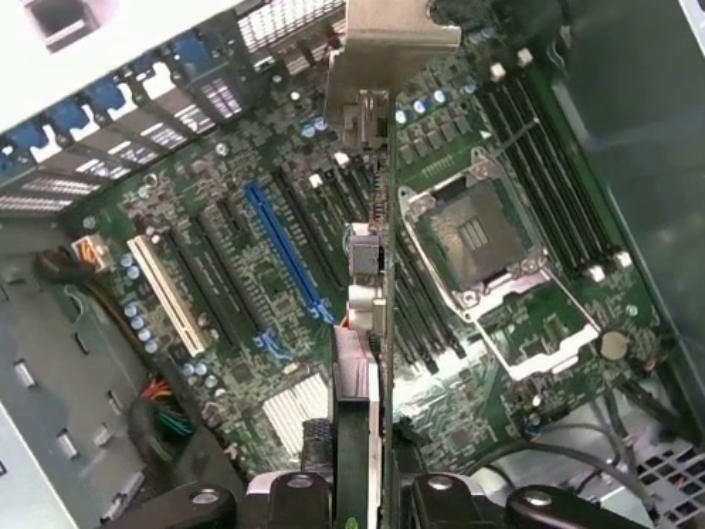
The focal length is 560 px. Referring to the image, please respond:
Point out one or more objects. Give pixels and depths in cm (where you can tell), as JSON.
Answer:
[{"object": "gpu", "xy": [361, 345]}, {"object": "processor socket", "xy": [477, 224], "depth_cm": 37.9}]

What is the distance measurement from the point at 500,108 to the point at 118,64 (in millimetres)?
250

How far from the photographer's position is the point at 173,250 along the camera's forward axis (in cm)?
35.8

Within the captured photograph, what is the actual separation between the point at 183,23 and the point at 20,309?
16.6 cm

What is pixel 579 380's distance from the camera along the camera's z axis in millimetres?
394

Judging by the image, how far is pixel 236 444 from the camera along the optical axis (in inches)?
15.02

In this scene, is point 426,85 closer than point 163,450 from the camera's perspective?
No

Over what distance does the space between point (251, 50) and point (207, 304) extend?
0.160 meters

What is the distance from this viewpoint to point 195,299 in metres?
0.371

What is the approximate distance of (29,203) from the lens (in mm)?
301

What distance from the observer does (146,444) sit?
12.05 inches

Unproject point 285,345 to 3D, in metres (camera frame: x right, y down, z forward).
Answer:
(-0.045, 0.055, 0.377)

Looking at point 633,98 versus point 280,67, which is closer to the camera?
point 633,98

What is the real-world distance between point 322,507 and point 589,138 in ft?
1.105

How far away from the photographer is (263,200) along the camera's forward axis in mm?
362

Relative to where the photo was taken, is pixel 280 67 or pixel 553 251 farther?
pixel 553 251

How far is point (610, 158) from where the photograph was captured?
355mm

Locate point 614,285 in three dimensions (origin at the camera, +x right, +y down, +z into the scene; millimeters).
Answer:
(181, 15, 390)
